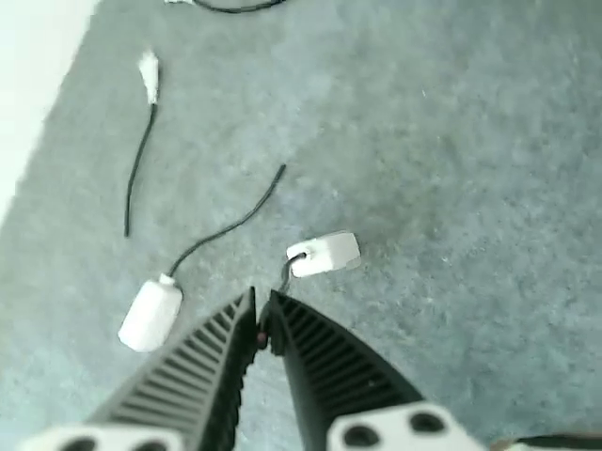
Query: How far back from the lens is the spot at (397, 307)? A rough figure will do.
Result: 268mm
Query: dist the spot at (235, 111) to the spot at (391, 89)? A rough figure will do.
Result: 132mm
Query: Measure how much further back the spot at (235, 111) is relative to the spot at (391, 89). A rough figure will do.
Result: 57mm
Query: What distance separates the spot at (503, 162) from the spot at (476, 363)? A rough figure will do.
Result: 120mm
